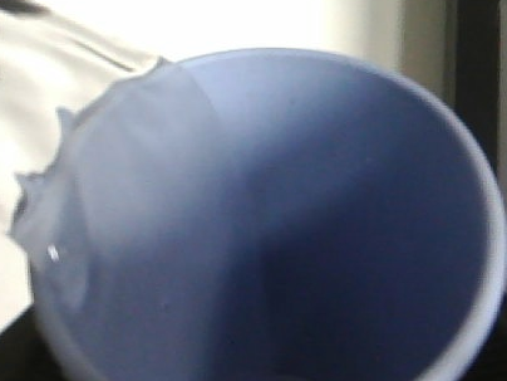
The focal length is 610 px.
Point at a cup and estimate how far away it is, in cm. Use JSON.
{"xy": [279, 297], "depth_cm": 14.5}
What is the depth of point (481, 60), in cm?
30.7
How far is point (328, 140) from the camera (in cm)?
12.0
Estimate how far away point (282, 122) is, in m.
0.120
